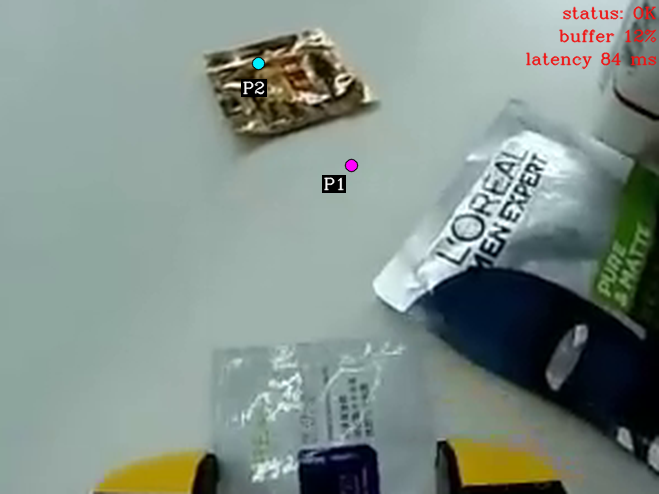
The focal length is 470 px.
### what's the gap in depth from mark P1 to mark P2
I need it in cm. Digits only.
3.2

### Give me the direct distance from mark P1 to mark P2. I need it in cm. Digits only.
7.7

